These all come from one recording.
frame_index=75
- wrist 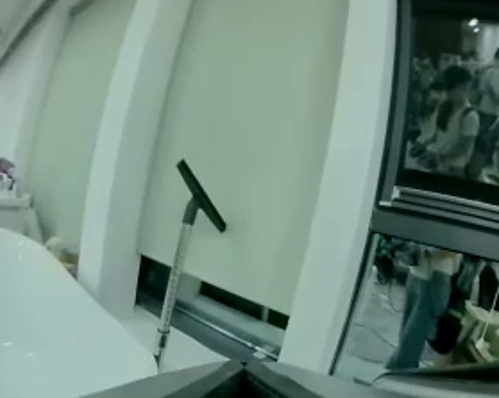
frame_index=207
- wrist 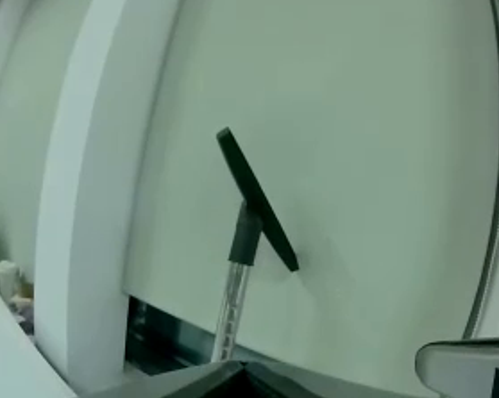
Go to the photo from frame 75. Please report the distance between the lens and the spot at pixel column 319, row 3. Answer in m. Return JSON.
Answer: {"estimate_m": 0.857}
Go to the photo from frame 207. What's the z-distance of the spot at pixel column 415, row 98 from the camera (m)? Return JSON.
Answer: {"estimate_m": 0.443}
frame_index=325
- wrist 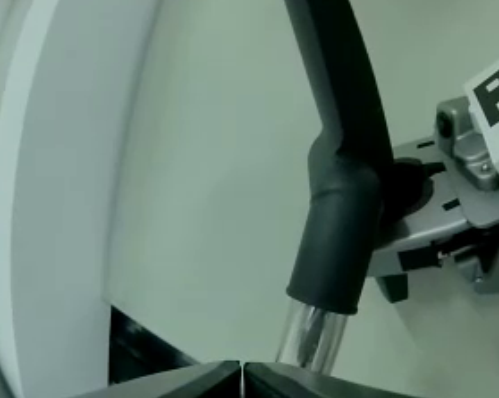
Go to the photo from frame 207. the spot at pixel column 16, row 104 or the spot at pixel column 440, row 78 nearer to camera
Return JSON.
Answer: {"estimate": "spot at pixel column 440, row 78"}
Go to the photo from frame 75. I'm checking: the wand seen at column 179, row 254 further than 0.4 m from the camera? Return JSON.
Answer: {"estimate": true}
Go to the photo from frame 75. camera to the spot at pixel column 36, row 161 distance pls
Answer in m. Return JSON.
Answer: {"estimate_m": 2.008}
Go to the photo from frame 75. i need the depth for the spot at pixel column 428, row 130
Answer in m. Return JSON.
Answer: {"estimate_m": 0.737}
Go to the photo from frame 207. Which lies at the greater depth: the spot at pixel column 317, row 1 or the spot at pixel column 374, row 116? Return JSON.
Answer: {"estimate": "spot at pixel column 317, row 1"}
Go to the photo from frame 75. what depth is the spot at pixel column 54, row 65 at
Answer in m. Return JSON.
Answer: {"estimate_m": 2.168}
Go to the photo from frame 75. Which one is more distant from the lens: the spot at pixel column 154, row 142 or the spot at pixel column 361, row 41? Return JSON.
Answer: {"estimate": "spot at pixel column 154, row 142"}
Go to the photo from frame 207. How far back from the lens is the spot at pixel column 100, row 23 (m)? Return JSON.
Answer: {"estimate_m": 0.620}
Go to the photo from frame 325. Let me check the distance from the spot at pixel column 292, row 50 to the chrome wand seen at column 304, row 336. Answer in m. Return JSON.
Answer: {"estimate_m": 0.313}
